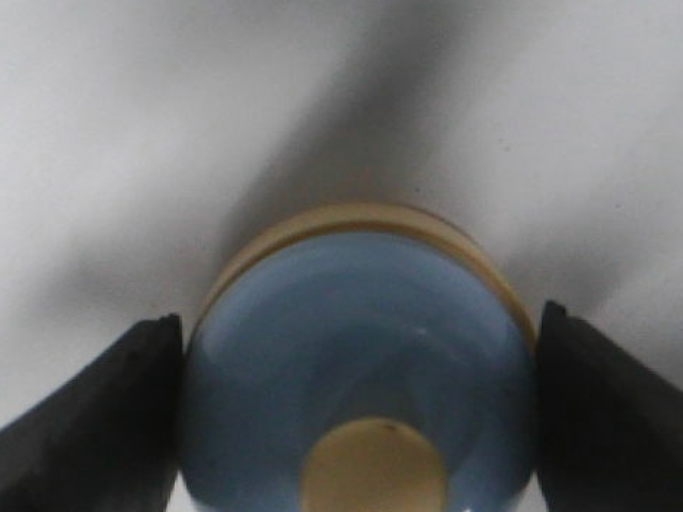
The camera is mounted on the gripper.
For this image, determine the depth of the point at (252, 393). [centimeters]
Roughly 10.0cm from the viewpoint.
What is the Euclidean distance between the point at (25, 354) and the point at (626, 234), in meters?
They're about 0.117m apart.
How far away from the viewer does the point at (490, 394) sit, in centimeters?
About 10.2cm from the camera.
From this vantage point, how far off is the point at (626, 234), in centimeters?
Maybe 14.0cm.
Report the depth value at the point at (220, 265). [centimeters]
Approximately 13.6cm.
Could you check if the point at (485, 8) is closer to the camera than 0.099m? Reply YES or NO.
NO
